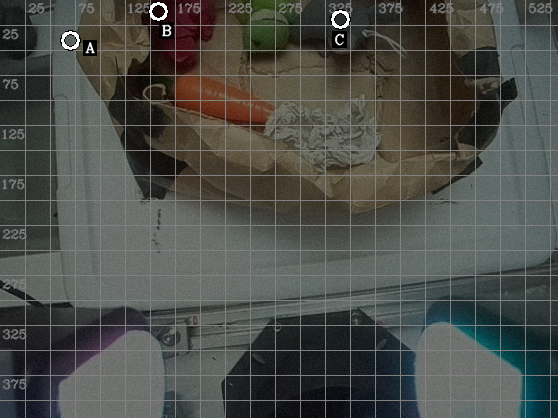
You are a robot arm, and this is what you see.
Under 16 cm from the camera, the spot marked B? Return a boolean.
False
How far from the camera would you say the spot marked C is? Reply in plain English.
The range from the camera to the spot marked C is 29.3 cm.
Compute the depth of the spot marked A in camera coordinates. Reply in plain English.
The spot marked A lies at roughly 35.0 cm from the camera.
